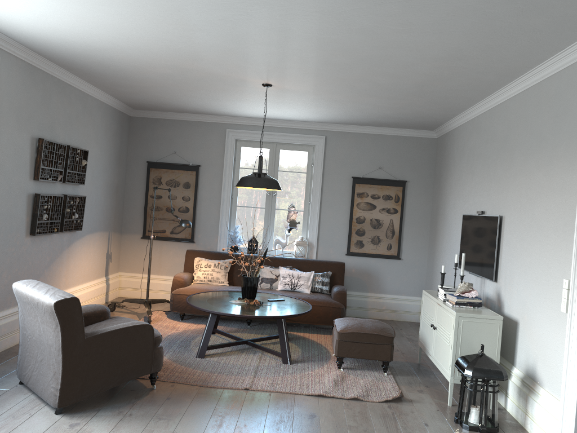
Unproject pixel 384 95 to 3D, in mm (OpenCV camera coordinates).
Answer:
(993, -1229, 5195)

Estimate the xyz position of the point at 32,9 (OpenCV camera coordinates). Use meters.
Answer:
(-1.79, -1.42, 3.49)

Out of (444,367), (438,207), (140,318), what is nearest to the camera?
(444,367)

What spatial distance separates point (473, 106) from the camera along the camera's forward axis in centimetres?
535

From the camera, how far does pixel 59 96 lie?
5.26 meters

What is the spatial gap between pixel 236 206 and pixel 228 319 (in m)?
1.76

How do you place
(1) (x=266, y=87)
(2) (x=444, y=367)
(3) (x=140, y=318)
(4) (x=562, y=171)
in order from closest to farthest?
(4) (x=562, y=171), (2) (x=444, y=367), (1) (x=266, y=87), (3) (x=140, y=318)

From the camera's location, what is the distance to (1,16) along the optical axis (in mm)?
3680

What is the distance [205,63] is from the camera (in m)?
4.52

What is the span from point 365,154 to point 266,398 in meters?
4.23

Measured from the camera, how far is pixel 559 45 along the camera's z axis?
3409 mm

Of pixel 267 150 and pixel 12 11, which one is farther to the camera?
pixel 267 150

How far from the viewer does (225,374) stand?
4.34 metres

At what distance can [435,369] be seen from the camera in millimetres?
4981

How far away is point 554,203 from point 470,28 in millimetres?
1398

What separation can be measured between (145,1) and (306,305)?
3.28m

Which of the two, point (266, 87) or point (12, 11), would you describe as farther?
point (266, 87)

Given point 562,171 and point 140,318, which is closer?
point 562,171

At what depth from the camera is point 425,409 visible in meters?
3.92

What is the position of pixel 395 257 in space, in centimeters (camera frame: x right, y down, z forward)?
(154, 64, 716)

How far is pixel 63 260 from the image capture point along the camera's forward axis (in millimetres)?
5627

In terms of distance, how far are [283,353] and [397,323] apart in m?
2.74

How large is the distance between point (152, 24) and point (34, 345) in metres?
2.47
